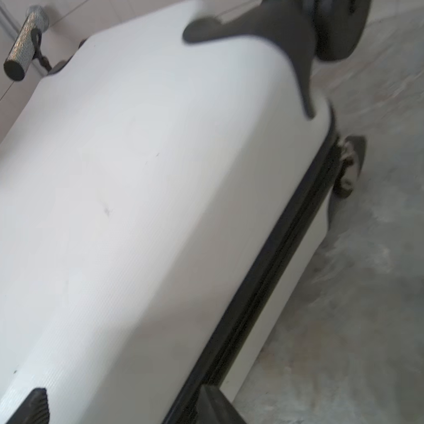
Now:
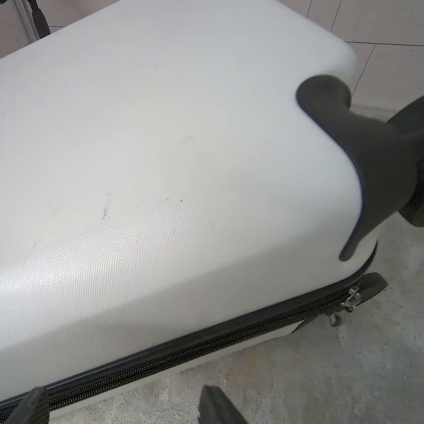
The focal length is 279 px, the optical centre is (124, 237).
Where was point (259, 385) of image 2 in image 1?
[330, 368]
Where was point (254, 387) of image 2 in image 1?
[324, 371]
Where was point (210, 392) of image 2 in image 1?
on the gripper
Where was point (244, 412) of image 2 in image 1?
[317, 401]
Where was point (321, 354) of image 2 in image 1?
[406, 319]
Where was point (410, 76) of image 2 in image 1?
out of view
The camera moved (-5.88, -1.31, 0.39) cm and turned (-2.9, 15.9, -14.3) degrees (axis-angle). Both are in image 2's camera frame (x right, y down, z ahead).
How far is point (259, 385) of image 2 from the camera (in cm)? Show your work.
Match in image 1: (330, 368)
Lens distortion: small, but non-square pixels can throw off triangulation
Depth ≈ 27.5 cm
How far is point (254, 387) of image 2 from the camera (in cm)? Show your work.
Match in image 1: (324, 371)
Lens distortion: small, but non-square pixels can throw off triangulation
Depth ≈ 27.6 cm
